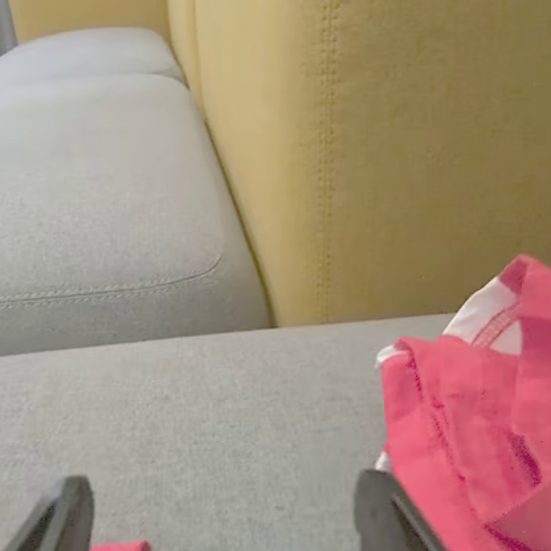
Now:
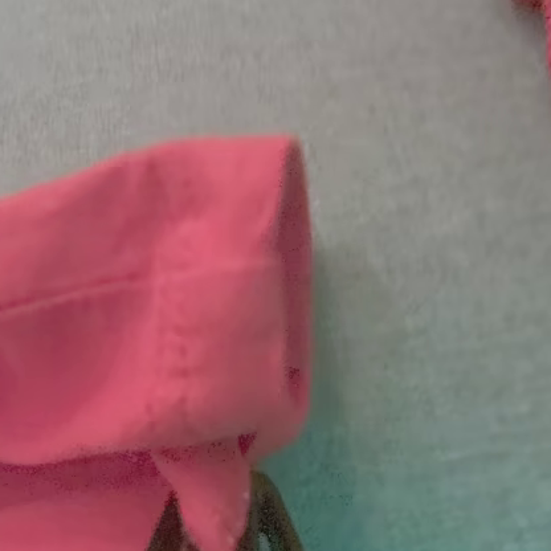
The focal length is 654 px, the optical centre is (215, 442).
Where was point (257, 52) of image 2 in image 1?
[183, 547]
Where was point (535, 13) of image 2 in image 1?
out of view
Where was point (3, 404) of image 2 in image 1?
out of view
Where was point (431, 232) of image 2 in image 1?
out of view
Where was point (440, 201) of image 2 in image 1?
out of view
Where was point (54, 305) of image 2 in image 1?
out of view
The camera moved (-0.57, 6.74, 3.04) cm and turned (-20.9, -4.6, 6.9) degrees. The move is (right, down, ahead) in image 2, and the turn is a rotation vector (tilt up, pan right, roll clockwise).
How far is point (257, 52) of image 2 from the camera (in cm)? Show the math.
Match in image 1: (183, 547)
Lens distortion: small
Corrected for the turn = (183, 547) rotated by (20.9, 4.6, -6.9) degrees = (234, 306)
Shift in y = 306 − 52 = 254 px
Pixels from centre = 306 − 442 = -136 px
Depth = (focal length × move down − pixels from centre × move ahead) / shift = (654 × 6.74 − (-136) × 3.04) / 254 = (4407.96 − (-413.44)) / 254 = 4821.4 / 254 = 19.0 cm
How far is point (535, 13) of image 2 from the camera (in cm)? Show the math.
Match in image 1: out of view, so can't triangulate
Estimated depth ≈ 17.1 cm
